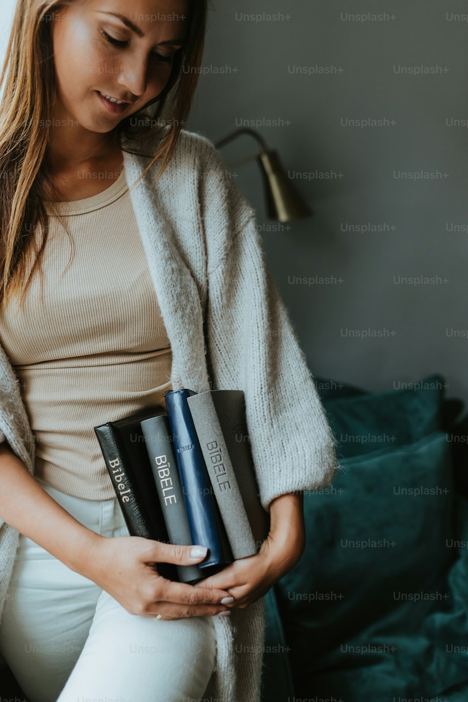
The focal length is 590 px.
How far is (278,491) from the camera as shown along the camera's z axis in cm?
84

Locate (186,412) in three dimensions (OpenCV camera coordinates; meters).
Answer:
(-0.06, 0.08, 0.76)

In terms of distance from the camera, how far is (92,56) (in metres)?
0.76

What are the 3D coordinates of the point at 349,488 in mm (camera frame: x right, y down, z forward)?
(257, 307, 1319)

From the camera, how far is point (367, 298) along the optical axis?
1.90m

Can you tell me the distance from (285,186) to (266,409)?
34.7 inches

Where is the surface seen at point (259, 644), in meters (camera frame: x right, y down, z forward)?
(0.04, 0.43, 0.88)

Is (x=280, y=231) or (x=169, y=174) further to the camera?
(x=280, y=231)

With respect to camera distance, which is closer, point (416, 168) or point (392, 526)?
point (392, 526)

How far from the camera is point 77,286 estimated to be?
83 centimetres

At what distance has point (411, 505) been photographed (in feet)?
4.33

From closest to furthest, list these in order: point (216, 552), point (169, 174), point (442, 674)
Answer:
point (216, 552) → point (169, 174) → point (442, 674)

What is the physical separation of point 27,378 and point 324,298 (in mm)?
1211

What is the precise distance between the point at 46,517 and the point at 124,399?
0.19 metres

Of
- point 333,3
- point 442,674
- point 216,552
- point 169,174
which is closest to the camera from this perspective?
point 216,552

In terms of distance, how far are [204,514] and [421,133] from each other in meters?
1.44

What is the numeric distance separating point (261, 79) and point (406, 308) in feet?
2.71

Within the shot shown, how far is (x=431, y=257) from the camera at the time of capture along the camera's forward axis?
6.08 ft

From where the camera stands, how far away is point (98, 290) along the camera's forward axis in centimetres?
83

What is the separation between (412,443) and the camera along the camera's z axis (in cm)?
155

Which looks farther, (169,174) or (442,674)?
(442,674)

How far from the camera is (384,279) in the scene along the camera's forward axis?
6.17 ft

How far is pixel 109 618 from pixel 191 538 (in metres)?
0.15
